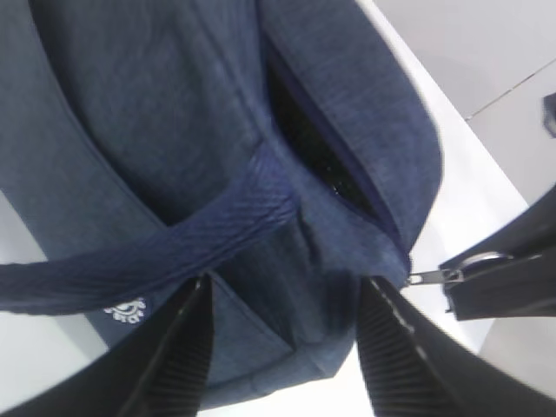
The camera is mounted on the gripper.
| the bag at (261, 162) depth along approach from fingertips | 2 centimetres |
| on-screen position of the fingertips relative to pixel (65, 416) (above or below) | above |
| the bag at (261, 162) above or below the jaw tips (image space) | above |
